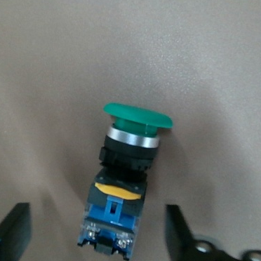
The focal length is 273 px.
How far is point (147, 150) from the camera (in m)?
0.143
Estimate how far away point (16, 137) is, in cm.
18.4
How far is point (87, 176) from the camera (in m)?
0.177
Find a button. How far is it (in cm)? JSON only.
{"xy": [127, 171], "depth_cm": 14.4}
